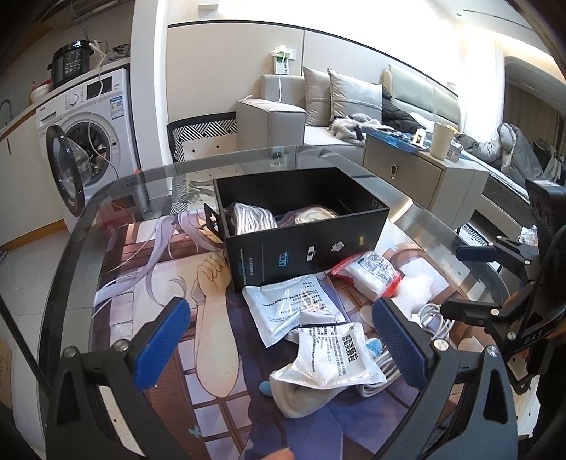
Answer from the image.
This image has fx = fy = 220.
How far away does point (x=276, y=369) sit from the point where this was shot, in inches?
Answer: Approximately 6.1in.
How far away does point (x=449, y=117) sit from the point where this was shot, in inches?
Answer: Approximately 79.4in.
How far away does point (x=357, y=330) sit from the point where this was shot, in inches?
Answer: Approximately 6.2in.
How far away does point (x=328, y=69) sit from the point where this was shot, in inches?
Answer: Approximately 45.2in.
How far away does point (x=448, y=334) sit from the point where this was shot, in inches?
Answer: Approximately 6.6in.
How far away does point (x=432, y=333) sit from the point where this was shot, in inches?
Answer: Approximately 6.8in.
